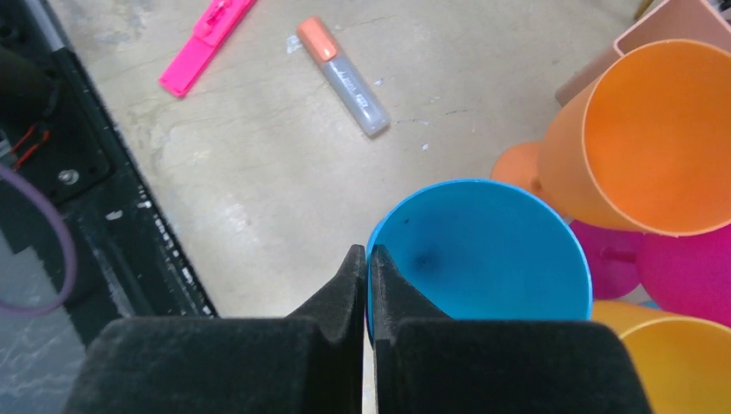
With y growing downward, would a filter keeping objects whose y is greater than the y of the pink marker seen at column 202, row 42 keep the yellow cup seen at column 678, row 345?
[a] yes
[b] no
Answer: a
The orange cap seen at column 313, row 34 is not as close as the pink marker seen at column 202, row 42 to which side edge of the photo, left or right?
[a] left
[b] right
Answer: a
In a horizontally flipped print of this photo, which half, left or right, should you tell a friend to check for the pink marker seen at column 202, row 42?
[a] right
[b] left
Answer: a
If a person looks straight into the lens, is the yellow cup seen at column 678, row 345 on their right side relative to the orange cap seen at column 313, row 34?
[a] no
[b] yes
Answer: a
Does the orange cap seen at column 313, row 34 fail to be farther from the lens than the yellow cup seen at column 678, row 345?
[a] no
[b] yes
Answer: a
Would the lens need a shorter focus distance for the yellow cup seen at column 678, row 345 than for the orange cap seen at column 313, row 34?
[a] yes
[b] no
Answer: a
